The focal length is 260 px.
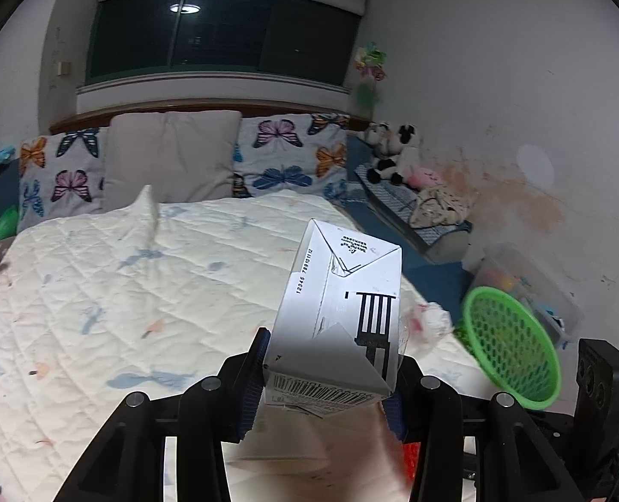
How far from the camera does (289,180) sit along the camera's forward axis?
3.698ft

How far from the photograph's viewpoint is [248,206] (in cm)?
51.9

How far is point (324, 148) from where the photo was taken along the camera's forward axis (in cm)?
116.3

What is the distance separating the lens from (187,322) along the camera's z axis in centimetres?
27.1

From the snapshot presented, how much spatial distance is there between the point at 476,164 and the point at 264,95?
143.1 centimetres

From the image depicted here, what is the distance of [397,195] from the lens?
122.0 centimetres

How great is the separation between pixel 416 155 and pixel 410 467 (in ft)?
4.377

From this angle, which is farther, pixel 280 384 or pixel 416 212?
pixel 416 212

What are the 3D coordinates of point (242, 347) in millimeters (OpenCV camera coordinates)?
(-72, 102, 262)

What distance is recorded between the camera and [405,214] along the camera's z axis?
1140mm

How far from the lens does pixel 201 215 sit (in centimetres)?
46.1

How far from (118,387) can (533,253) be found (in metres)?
1.237

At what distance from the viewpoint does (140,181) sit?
2.839 feet

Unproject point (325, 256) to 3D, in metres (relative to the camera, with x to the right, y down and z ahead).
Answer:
(0.006, 0.002, 0.096)

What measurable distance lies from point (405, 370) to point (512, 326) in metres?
0.545

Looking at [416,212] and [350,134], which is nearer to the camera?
[416,212]

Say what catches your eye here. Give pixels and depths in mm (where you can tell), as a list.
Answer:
- white milk carton (340, 319): 82 mm
- clear storage bin (529, 284)
- green mesh basket (507, 344)
- white quilt (126, 297): 271 mm

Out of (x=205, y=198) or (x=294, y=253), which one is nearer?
(x=294, y=253)
